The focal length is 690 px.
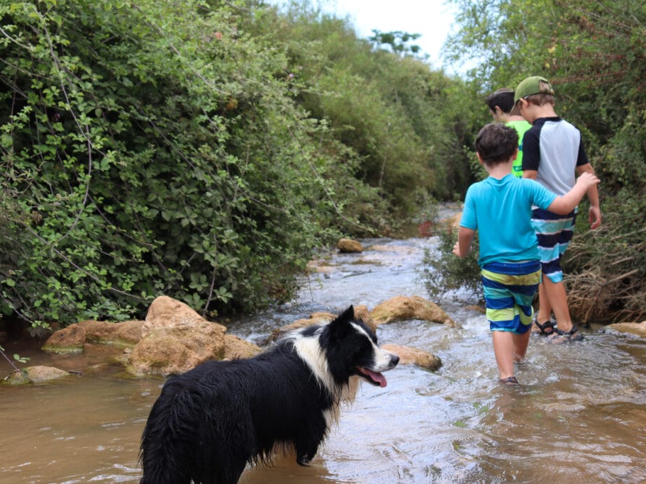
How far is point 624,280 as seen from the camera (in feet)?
27.8

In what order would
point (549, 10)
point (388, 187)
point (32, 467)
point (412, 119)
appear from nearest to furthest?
1. point (32, 467)
2. point (549, 10)
3. point (388, 187)
4. point (412, 119)

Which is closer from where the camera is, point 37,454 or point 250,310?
point 37,454

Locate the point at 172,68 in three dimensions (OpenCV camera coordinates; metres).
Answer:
(-1.65, -1.90, 7.54)

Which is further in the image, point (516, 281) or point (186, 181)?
point (186, 181)

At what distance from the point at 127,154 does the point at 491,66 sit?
11174 millimetres

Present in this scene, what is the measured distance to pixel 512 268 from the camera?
5114 mm

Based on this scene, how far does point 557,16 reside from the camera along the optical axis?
1012 centimetres

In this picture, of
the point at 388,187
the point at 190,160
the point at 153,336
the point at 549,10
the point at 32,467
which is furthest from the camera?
the point at 388,187

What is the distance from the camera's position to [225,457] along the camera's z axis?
3.44m

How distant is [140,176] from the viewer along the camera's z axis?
770cm

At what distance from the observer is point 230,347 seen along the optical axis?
251 inches

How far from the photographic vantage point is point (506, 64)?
1458 cm

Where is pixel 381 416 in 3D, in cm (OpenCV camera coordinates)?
(43, 128, 503)

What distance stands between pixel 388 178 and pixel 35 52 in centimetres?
1406

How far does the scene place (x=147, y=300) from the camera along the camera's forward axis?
741 cm

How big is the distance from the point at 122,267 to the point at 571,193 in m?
4.81

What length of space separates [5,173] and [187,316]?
204 centimetres

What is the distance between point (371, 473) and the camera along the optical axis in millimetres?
4015

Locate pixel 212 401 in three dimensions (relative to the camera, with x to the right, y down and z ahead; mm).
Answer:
(-555, 801, 3453)

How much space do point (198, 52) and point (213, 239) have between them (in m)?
2.29

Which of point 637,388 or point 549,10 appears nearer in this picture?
point 637,388

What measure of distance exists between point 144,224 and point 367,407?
3.62m
